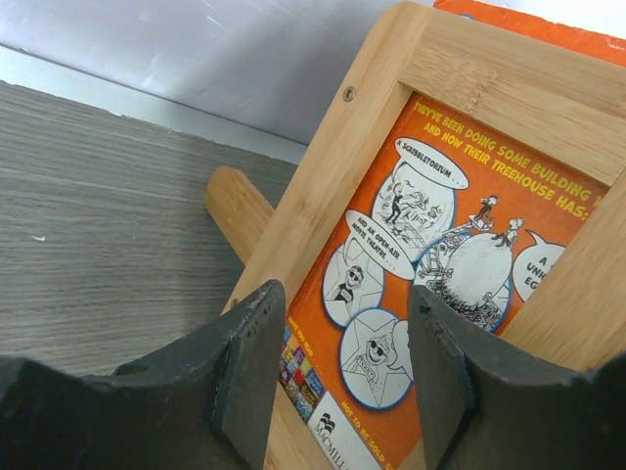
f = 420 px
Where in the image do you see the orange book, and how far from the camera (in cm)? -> (446, 225), 15.0 centimeters
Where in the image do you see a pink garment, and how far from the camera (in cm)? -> Can't see any pink garment
